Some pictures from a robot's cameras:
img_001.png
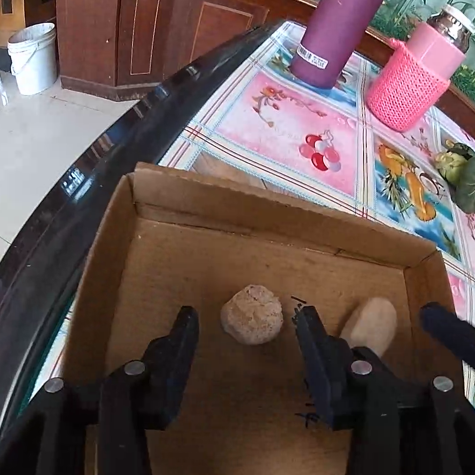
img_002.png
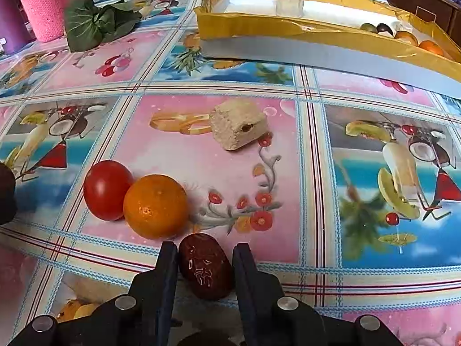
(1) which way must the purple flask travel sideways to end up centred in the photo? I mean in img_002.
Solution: right
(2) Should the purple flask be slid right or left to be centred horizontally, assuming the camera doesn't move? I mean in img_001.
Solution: left
